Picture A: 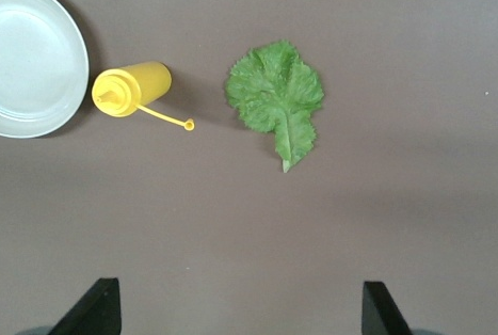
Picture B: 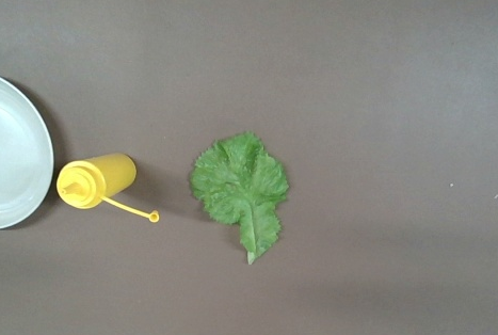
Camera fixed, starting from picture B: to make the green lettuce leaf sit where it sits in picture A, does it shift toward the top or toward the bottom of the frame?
toward the top
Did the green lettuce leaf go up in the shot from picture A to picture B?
no
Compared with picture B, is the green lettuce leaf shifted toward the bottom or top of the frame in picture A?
top
